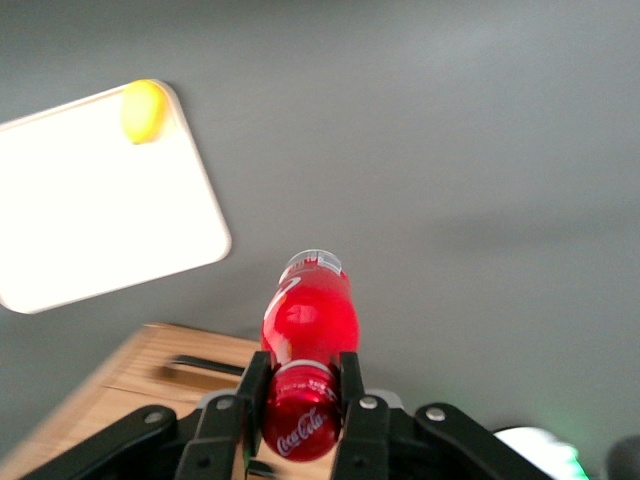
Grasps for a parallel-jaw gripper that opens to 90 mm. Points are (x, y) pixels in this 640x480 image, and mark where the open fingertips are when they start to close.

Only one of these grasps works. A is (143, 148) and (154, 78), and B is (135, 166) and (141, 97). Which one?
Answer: A

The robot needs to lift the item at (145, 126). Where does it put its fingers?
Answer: [[142, 147], [144, 76]]

